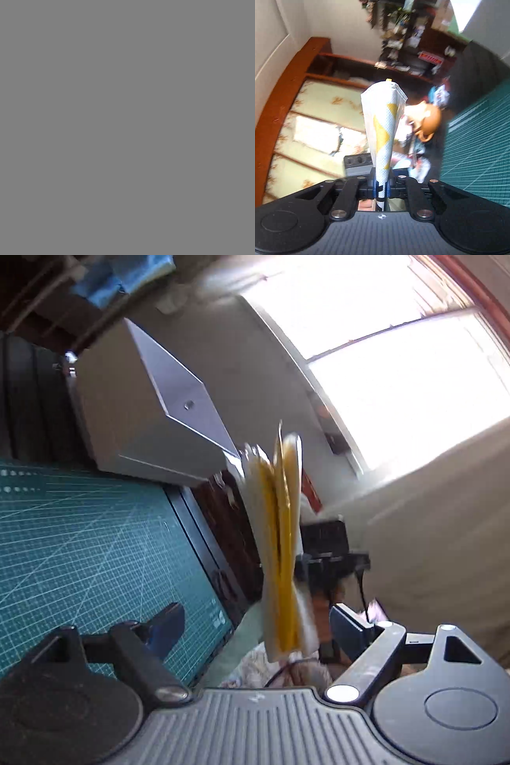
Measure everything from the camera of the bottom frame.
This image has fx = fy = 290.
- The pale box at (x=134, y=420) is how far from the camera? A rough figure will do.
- 32 centimetres
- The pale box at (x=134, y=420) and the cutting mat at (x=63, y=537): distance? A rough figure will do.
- 16 centimetres
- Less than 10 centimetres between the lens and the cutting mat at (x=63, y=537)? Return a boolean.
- false
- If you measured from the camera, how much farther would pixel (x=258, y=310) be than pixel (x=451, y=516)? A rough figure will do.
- 44 centimetres
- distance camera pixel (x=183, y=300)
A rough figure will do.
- 122 centimetres
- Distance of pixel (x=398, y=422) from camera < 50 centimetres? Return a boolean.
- false
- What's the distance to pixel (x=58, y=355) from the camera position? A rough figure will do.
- 36 centimetres
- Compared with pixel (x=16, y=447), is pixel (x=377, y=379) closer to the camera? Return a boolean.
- false
